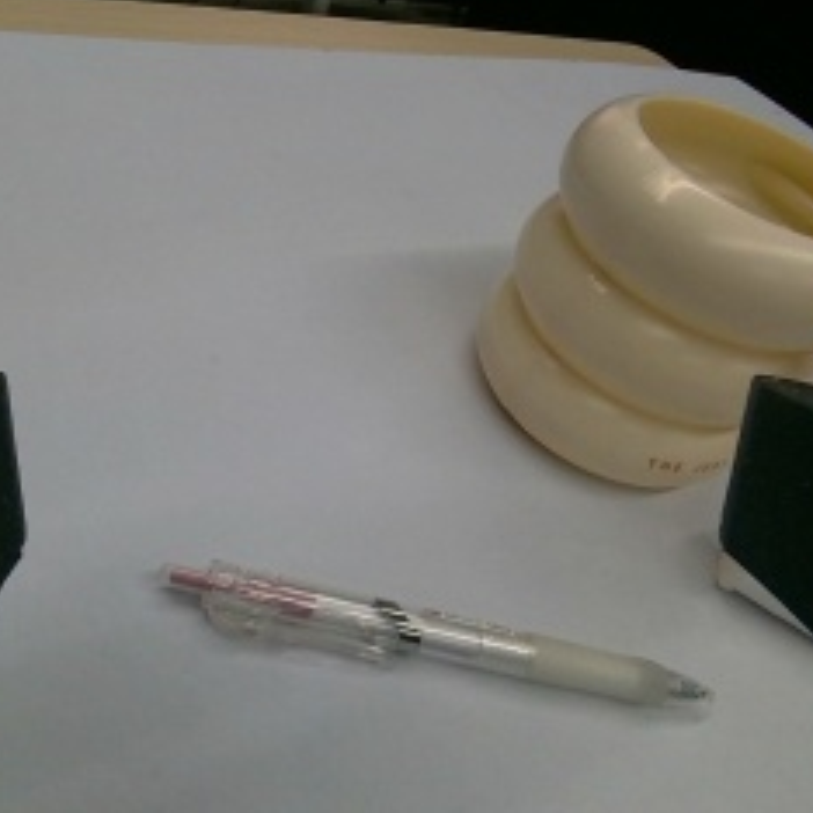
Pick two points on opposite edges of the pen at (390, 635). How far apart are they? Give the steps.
Physical span ~ 14.8 cm
Edge pixels: (168, 585), (696, 704)
Apparent span = sqrt((696 - 168)**2 + (704 - 585)**2) = 541 px
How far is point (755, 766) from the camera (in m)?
0.199
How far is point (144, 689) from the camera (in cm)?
17.1
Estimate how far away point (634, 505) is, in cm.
25.4
